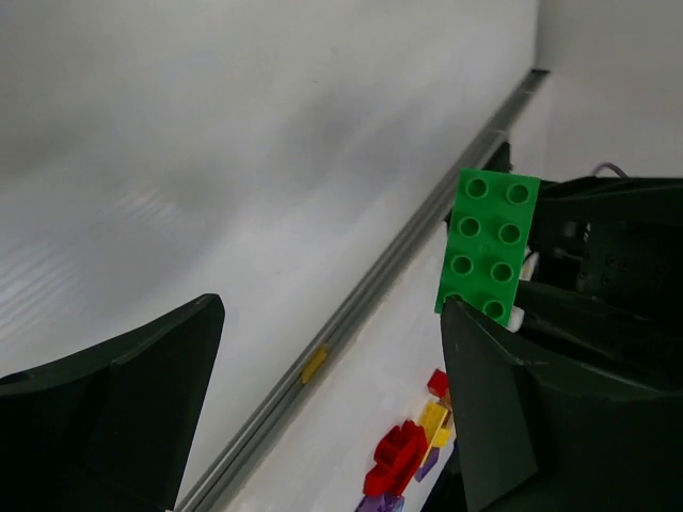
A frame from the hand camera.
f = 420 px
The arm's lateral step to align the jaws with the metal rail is 88 millimeters to the left.
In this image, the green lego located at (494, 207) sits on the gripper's right.
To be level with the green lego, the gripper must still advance 44 millimeters.
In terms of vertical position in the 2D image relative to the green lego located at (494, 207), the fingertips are further down.
